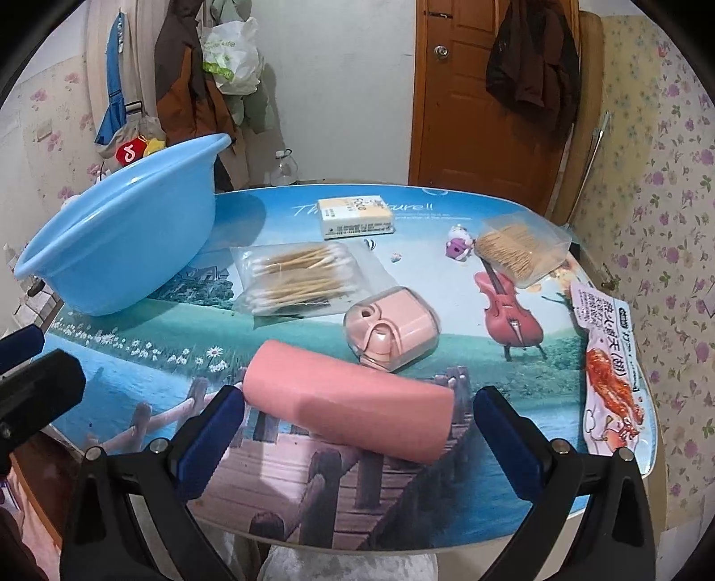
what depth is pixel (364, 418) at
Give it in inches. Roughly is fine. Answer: 4 inches
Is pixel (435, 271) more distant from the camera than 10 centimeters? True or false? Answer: true
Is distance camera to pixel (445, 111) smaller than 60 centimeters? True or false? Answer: false
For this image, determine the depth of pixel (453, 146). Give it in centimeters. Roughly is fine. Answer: 124 centimeters
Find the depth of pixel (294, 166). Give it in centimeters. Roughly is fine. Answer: 142 centimeters
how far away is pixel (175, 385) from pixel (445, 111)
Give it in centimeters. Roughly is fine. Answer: 154 centimeters
